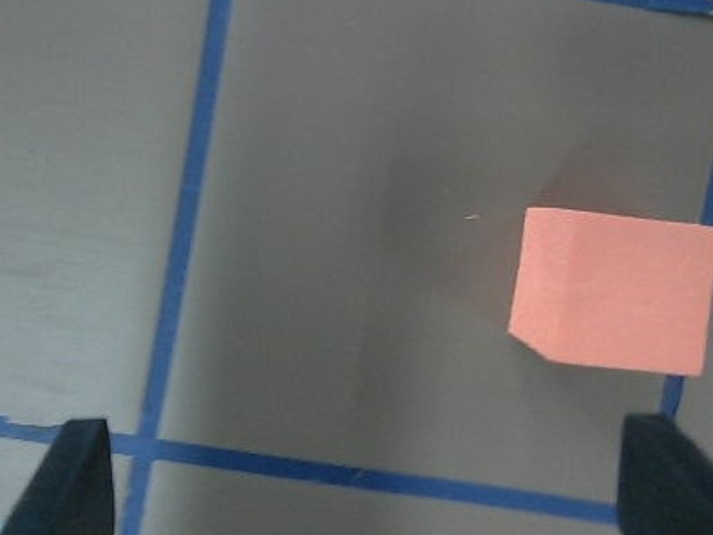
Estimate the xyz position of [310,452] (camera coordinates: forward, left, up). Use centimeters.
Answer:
(40.0, 2.2, -8.7)

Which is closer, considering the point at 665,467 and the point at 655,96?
the point at 665,467

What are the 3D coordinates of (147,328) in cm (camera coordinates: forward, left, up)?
(38.6, 9.6, -2.8)

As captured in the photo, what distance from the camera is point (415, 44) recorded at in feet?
1.258

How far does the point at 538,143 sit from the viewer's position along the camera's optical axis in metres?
0.395

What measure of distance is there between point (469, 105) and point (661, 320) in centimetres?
12.6

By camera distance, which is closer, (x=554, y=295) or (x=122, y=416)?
(x=554, y=295)

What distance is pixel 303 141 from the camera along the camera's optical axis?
1.259 feet

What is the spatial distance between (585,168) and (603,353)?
9.7 cm

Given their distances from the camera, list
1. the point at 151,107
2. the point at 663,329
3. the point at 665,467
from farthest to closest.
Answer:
the point at 151,107 → the point at 663,329 → the point at 665,467

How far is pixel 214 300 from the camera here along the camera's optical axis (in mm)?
388

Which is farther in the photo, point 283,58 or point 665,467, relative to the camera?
point 283,58

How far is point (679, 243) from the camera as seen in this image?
13.49 inches

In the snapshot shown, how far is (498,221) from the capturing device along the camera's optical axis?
1.303 ft

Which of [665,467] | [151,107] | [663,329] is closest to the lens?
[665,467]

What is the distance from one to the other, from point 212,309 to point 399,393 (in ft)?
0.313

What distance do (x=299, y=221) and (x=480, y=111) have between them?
0.097 m

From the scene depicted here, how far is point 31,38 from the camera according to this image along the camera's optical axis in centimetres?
36.6

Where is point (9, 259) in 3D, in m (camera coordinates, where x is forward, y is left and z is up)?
(0.376, 0.158, 0.004)

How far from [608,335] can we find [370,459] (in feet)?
0.421

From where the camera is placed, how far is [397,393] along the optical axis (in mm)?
401

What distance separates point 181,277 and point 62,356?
0.066 m

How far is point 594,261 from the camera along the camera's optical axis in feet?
1.116
